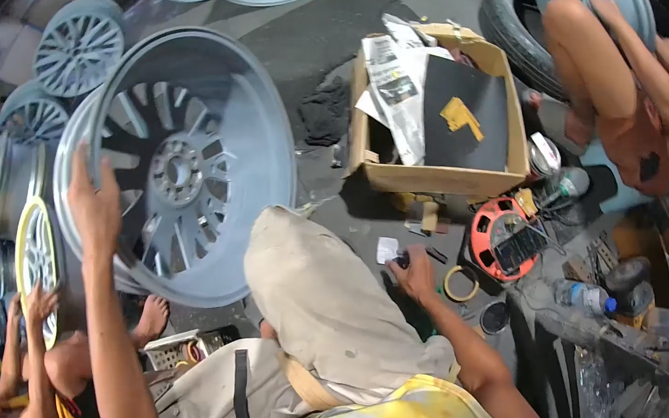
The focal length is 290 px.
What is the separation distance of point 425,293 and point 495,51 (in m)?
0.617

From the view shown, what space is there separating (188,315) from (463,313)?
856 millimetres

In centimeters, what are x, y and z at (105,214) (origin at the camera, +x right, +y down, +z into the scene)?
(-25.1, -0.4, 23.9)

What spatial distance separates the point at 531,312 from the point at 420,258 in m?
0.340

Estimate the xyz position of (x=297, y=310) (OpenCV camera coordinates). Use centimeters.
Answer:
(-3.8, 10.4, 27.8)

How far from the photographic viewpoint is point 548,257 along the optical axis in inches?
25.63

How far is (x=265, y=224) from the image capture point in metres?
0.312

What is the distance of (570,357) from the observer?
1.377 feet

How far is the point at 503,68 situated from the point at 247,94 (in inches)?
24.80

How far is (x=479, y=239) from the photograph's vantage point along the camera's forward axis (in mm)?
612

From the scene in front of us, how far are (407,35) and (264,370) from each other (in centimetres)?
73.8

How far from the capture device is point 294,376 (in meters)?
0.348

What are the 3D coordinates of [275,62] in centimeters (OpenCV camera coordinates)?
(-19.9, -50.4, 86.6)

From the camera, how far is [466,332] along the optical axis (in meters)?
0.415

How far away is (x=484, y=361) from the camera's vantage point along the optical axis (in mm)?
353

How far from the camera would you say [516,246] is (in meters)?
0.576

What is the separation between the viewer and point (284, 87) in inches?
33.65
